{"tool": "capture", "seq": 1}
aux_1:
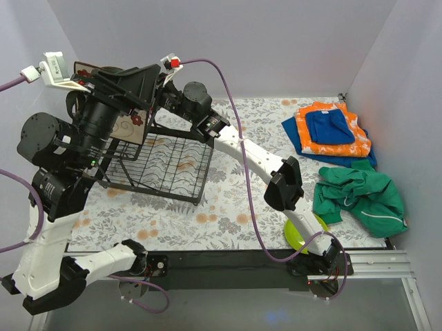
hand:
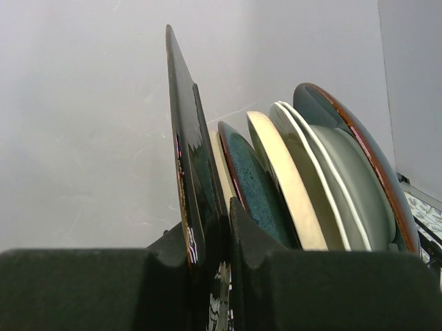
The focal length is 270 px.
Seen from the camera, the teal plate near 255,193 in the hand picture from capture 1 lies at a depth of 184 mm.
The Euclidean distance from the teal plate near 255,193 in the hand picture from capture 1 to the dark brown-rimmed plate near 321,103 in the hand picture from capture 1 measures 84 mm.
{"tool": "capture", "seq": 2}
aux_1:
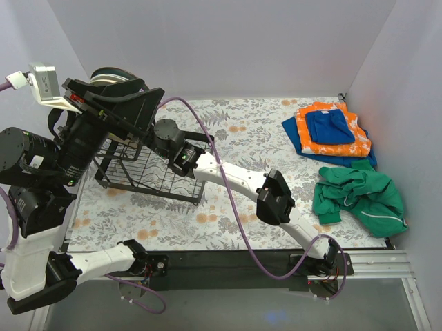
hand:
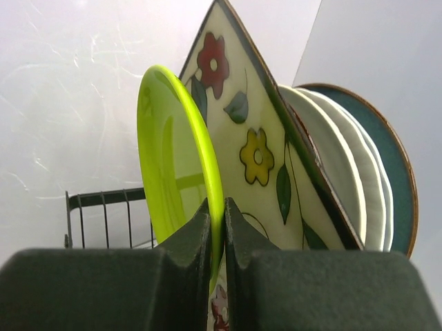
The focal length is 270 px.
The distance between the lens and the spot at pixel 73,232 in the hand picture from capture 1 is 500 mm.
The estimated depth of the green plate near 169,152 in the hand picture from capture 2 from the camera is 219 mm.
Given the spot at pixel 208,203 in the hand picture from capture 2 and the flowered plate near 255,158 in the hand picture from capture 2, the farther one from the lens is the flowered plate near 255,158 in the hand picture from capture 2.
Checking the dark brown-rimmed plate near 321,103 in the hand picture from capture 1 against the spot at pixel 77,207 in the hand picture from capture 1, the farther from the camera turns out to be the spot at pixel 77,207 in the hand picture from capture 1.
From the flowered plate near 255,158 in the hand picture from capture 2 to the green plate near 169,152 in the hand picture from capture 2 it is 88 mm.
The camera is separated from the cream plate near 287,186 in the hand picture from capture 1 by 172 mm.
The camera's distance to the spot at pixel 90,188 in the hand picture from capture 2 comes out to 435 mm.
